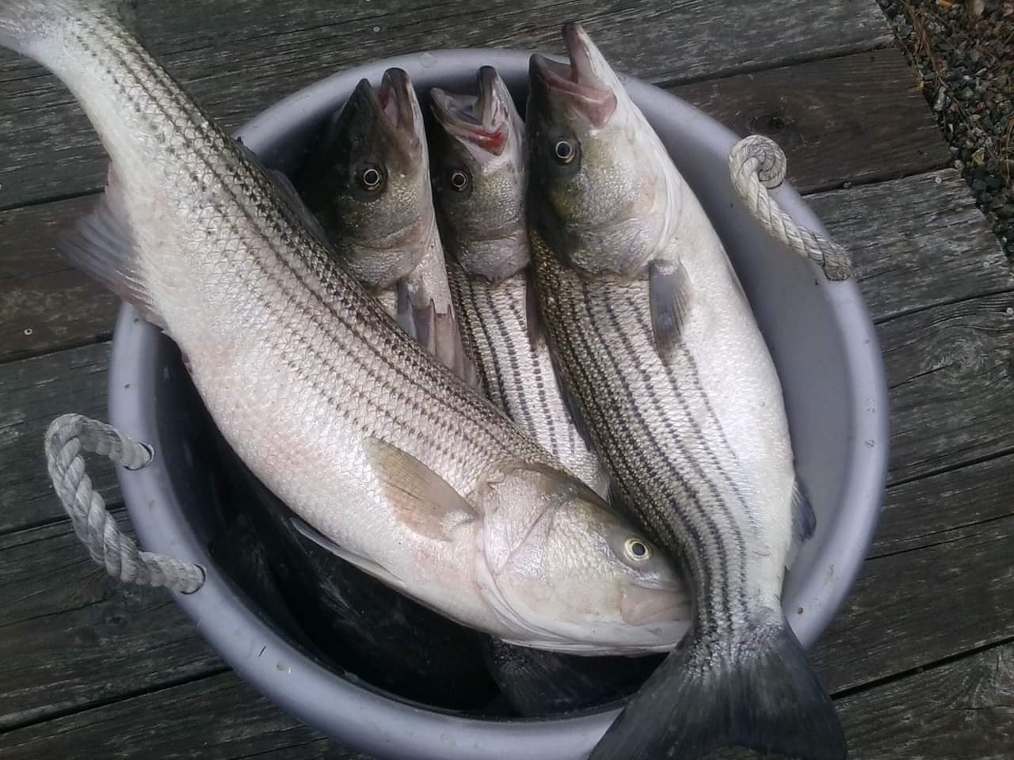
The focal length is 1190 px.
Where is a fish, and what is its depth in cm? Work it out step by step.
Position in the image: (497, 264)
Endpoints: (457, 96), (600, 495)
Apparent span = sqrt((600 - 457)**2 + (495 - 96)**2) = 424 px
Real span ~ 30.1 cm
Distance = focal length * real span / apparent span = 1190 * 30.1 / 424 = 84.5 cm
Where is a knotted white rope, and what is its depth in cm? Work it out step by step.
Position in the image: (94, 506)
Endpoints: (56, 419), (185, 593)
Apparent span = sqrt((185 - 56)**2 + (593 - 419)**2) = 217 px
Real span ~ 12.1 cm
Distance = focal length * real span / apparent span = 1190 * 12.1 / 217 = 66.4 cm
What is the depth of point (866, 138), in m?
1.099
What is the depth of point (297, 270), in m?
0.748
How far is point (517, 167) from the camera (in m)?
0.851
